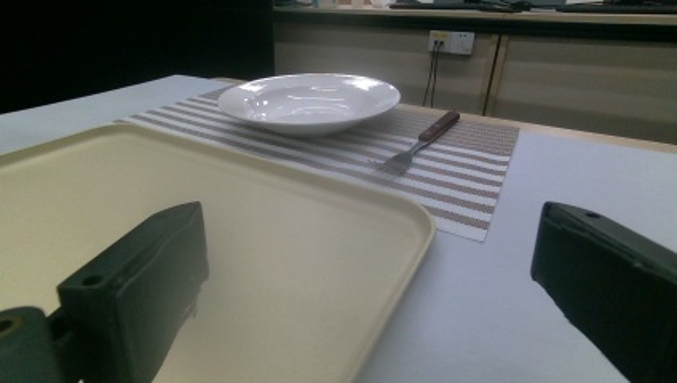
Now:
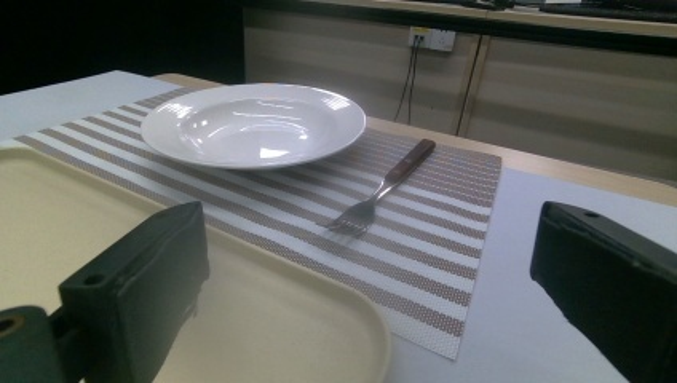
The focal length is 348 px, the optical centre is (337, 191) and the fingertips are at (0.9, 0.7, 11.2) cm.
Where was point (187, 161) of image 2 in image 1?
[256, 126]
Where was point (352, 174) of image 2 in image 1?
[389, 138]
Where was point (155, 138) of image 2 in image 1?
[230, 109]
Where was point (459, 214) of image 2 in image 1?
[482, 161]
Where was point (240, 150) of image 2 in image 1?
[296, 119]
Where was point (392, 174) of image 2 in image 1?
[423, 135]
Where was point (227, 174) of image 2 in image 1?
[287, 139]
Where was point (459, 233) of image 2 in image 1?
[482, 172]
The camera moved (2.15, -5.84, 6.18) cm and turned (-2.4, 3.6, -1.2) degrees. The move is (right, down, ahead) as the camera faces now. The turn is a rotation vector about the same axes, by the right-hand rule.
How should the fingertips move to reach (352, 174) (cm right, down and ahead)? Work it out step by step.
Match in image 1: (389, 138)
Lens distortion: small
Corrected for the turn = (389, 138) rotated by (2.4, -3.6, 1.2) degrees = (368, 124)
Disparity in y = 124 − 174 = -50 px
Pixels from centre = 124 − 191 = -67 px
Depth = (focal length × move down − pixels from centre × move ahead) / disparity = (348 × (-5.84) − (-67) × 6.18) / (-50) = (-2032.32 − (-414.06)) / (-50) = -1618.26 / (-50) = 32.4 cm
Right of the camera = (x − centre x) × depth / focal length = (352 − 337) × 32.4 / 348 = 1.4 cm
Down from the camera = (y − centre y) × depth / focal length = (174 − 191) × 32.4 / 348 = -1.6 cm
From the fingertips = (right, down, depth) − fingertips = (1.4, -1.6, 32.4) − (0.9, 0.7, 11.2) = (0.5, -2.3, 21.2) cm
Would closing now pinch that exact spot? no
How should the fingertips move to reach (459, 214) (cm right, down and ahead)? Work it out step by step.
Match in image 1: (482, 161)
Lens distortion: small
Corrected for the turn = (482, 161) rotated by (2.4, -3.6, 1.2) degrees = (458, 150)
Disparity in y = 150 − 214 = -64 px
Pixels from centre = 150 − 191 = -41 px
Depth = (focal length × move down − pixels from centre × move ahead) / disparity = (348 × (-5.84) − (-41) × 6.18) / (-64) = (-2032.32 − (-253.38)) / (-64) = -1778.94 / (-64) = 27.8 cm
Right of the camera = (x − centre x) × depth / focal length = (459 − 337) × 27.8 / 348 = 9.7 cm
Down from the camera = (y − centre y) × depth / focal length = (214 − 191) × 27.8 / 348 = 1.8 cm
From the fingertips = (right, down, depth) − fingertips = (9.7, 1.8, 27.8) − (0.9, 0.7, 11.2) = (8.8, 1.1, 16.6) cm
Would closing now pinch that exact spot? no
